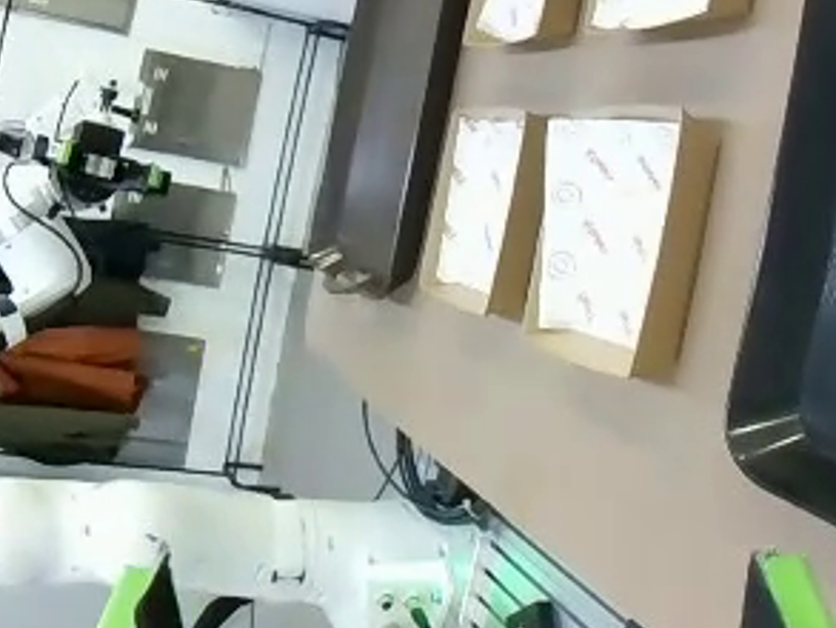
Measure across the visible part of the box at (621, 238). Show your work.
Actual span: about 14.8 cm
Edge pixels: (606, 371), (636, 110)
Span in the image = sqrt((636 - 606)^2 + (371 - 110)^2) = 263 px
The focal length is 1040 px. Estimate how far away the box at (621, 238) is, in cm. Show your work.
Depth = focal length * actual span / span in the image = 1040 * 14.8 / 263 = 58.5 cm
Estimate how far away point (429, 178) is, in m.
0.900
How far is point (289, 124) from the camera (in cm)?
417.1
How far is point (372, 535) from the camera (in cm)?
105.0
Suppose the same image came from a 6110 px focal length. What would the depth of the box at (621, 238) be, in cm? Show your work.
Depth = focal length * actual span / span in the image = 6110 * 14.8 / 263 = 343.8 cm
